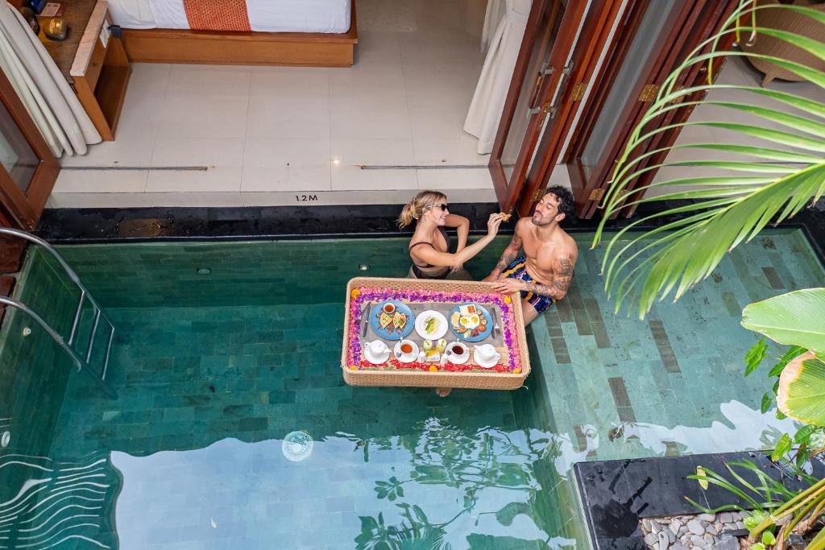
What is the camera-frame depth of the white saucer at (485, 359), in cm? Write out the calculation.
Edges: (473, 358), (500, 358)
Actual span parallel to the image plane ≈ 15.6 cm
Span in the image = 500 - 473 = 27 px
Focal length ≈ 560 px
Distance from the camera = focal length × actual span / span in the image = 560 × 15.6 / 27 = 323.6 cm
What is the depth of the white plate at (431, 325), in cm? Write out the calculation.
Edges: (414, 325), (448, 325)
Actual span parallel to the image plane ≈ 20.6 cm
Span in the image = 448 - 414 = 34 px
Distance from the camera = focal length × actual span / span in the image = 560 × 20.6 / 34 = 339.3 cm
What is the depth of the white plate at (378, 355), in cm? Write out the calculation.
Edges: (363, 353), (390, 353)
Actual span parallel to the image plane ≈ 15.2 cm
Span in the image = 390 - 363 = 27 px
Distance from the camera = focal length × actual span / span in the image = 560 × 15.2 / 27 = 315.3 cm
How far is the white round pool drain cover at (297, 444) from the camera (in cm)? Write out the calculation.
Edges: (281, 446), (313, 446)
Actual span parallel to the image plane ≈ 21.9 cm
Span in the image = 313 - 281 = 32 px
Distance from the camera = focal length × actual span / span in the image = 560 × 21.9 / 32 = 383.2 cm
